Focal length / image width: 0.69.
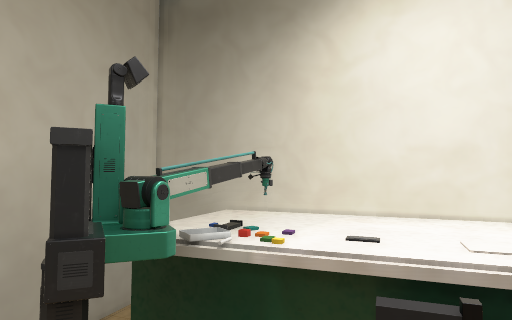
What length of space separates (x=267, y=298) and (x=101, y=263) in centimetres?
88.8

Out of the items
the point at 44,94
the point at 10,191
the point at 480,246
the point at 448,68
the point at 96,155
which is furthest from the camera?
the point at 448,68

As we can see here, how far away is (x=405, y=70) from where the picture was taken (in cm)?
280.2

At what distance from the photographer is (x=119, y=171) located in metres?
1.393

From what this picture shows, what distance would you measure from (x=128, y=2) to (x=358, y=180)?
2.537 metres

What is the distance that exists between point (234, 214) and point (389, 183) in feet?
4.082

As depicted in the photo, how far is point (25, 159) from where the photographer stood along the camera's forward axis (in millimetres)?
2284

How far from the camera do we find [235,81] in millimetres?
3304

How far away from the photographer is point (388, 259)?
4.668 ft

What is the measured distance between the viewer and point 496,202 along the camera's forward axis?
2556 mm

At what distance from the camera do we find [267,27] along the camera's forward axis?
321.6 centimetres

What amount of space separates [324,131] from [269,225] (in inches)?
43.48

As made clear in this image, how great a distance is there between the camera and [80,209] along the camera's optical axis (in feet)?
3.387

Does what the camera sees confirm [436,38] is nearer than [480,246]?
No

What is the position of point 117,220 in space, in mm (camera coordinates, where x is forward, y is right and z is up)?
(1384, -535, -234)

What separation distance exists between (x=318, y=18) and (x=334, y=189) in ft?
4.788

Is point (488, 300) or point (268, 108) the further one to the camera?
point (268, 108)

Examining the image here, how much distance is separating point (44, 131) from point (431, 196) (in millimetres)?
2802

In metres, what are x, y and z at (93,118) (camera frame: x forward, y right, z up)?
(2.813, -1.276, 0.326)

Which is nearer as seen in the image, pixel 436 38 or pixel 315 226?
pixel 315 226

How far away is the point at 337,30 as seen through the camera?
2.998 meters

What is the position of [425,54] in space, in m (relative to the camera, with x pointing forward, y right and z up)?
(2.757, 1.304, 0.812)

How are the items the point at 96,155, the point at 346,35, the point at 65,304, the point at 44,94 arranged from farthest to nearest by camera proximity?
1. the point at 346,35
2. the point at 44,94
3. the point at 96,155
4. the point at 65,304
